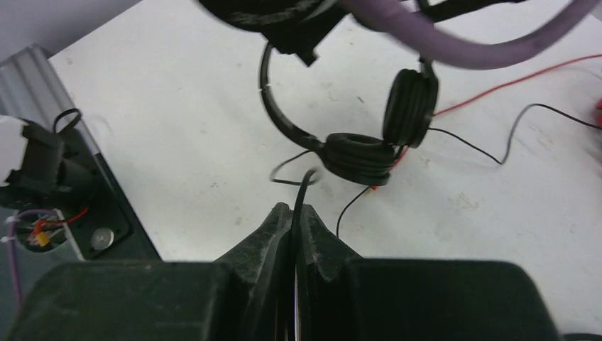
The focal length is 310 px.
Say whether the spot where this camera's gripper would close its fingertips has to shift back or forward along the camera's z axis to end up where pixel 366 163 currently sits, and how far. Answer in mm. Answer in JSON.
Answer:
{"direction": "forward", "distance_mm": 132}

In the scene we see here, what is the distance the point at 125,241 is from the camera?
40.7 cm

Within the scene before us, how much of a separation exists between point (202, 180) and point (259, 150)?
0.291 ft

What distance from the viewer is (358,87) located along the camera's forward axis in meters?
0.45

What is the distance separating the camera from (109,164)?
17.57 inches

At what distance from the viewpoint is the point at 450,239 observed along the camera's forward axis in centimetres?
37.6

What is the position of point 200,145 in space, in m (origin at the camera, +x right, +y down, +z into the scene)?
(-0.141, -0.035, 0.443)

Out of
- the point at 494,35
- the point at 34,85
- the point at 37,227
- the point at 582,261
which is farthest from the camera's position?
the point at 34,85

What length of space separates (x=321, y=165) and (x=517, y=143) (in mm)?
263

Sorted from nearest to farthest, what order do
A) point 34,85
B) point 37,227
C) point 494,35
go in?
point 37,227, point 494,35, point 34,85

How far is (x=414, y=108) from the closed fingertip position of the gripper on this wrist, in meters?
0.16

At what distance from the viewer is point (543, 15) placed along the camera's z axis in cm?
45.8

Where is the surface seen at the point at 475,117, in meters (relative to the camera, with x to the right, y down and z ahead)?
(0.244, -0.072, 0.420)

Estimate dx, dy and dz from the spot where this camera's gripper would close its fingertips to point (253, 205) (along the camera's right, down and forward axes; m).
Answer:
(-0.058, 0.029, 0.261)

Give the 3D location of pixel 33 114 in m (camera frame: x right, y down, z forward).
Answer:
(-0.418, -0.088, 0.479)

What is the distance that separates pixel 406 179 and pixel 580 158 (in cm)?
22.4

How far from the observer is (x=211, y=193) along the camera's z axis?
1.378ft

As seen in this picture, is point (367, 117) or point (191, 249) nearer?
point (191, 249)

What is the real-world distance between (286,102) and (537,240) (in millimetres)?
366

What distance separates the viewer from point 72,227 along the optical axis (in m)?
0.41

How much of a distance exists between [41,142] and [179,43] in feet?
0.87

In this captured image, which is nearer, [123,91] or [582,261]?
[582,261]

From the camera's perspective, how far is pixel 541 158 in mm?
396

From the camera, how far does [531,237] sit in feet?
1.21

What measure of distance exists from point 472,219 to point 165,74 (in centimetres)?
48.7

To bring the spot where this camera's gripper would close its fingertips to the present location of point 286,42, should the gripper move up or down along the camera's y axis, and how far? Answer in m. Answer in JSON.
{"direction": "up", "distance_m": 0.098}

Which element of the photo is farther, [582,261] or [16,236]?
[16,236]
